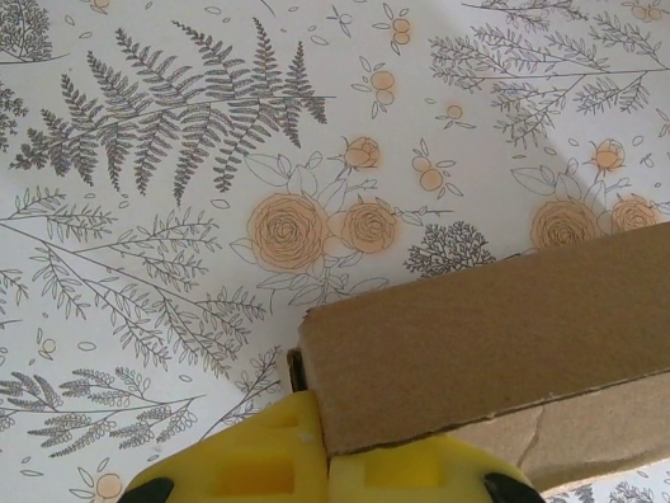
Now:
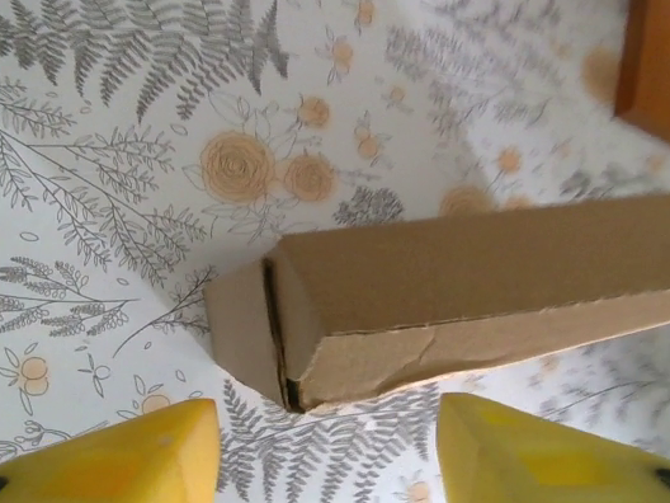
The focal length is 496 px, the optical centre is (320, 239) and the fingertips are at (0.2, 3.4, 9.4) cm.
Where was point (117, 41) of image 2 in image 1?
[145, 126]
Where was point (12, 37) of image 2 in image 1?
[46, 148]
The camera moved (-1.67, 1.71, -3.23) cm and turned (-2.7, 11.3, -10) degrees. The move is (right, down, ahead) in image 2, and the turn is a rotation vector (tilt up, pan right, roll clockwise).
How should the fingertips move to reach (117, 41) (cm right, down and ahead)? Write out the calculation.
Match in image 1: (145, 126)
Lens distortion: small
Without the rotation = (145, 126) rotated by (2.7, -11.3, 10) degrees = (50, 48)
Parallax in x = 50 − 117 = -67 px
Pixels from centre = 50 − 320 = -270 px
Depth = (focal length × move right − pixels from centre × move ahead) ÷ parallax = (496 × (-1.67) − (-270) × (-3.23)) ÷ (-67) = (-828.32 − 872.1) ÷ (-67) = -1700.42 ÷ (-67) = 25.4 cm
Right of the camera ≈ -10.5 cm
Down from the camera ≈ -10.3 cm
From the fingertips = (right, down, depth) − fingertips = (-10.5, -10.3, 25.4) − (0.2, 3.4, 9.4) = (-10.7, -13.7, 16.0) cm
Between the fingers? no
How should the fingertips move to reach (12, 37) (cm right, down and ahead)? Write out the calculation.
Match in image 1: (46, 148)
Lens distortion: small
Without the rotation = (46, 148) rotated by (2.7, -11.3, 10) degrees = (-77, 46)
Parallax in x = -77 − 12 = -89 px
Pixels from centre = -77 − 320 = -397 px
Depth = (focal length × move right − pixels from centre × move ahead) ÷ parallax = (496 × (-1.67) − (-397) × (-3.23)) ÷ (-89) = (-828.32 − 1282.31) ÷ (-89) = -2110.63 ÷ (-89) = 23.7 cm
Right of the camera ≈ -14.9 cm
Down from the camera ≈ -9.8 cm
From the fingertips = (right, down, depth) − fingertips = (-14.9, -9.8, 23.7) − (0.2, 3.4, 9.4) = (-15.1, -13.2, 14.3) cm
Between the fingers? no
